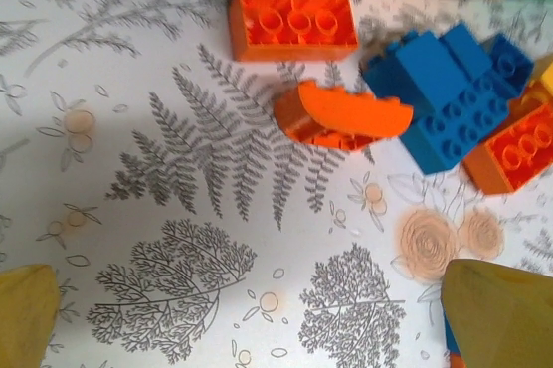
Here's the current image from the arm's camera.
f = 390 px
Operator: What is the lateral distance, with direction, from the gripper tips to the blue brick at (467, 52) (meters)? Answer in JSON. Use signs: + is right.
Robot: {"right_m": 0.125}
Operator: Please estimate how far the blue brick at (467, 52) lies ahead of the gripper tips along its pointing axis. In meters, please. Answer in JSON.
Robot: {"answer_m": 0.147}
